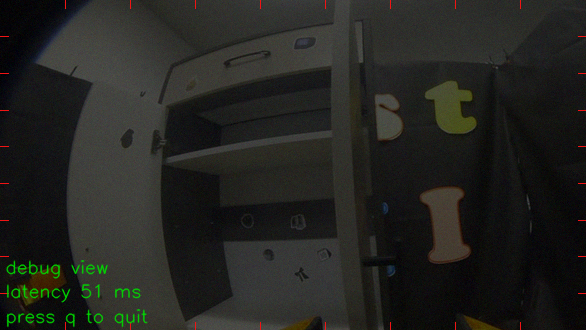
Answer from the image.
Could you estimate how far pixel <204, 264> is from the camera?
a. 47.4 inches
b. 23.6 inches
b.
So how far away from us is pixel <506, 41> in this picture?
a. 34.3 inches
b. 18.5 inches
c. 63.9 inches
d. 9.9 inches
a.
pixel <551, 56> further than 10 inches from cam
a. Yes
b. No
a.
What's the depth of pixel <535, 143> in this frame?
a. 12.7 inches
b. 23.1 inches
b.
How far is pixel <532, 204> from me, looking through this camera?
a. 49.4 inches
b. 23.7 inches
b.
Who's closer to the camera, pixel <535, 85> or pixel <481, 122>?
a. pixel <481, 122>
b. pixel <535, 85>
b.
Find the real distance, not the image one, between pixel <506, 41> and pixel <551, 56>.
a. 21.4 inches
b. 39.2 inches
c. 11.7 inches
a.
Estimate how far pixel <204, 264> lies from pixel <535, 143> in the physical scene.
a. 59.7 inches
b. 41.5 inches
b.
